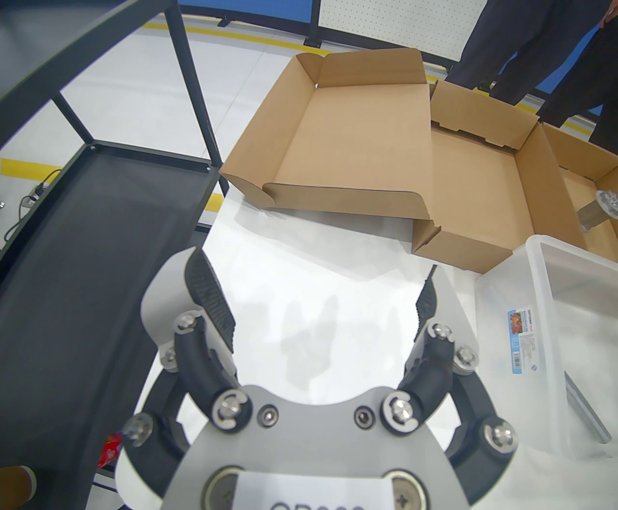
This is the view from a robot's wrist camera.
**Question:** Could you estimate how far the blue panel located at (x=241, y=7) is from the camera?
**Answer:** 57.0 in.

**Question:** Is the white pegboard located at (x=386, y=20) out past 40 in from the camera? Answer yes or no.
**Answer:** Yes.

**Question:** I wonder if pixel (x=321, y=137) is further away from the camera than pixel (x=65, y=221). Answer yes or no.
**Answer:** No.

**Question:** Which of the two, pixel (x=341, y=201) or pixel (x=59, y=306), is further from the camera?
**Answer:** Pixel (x=59, y=306).

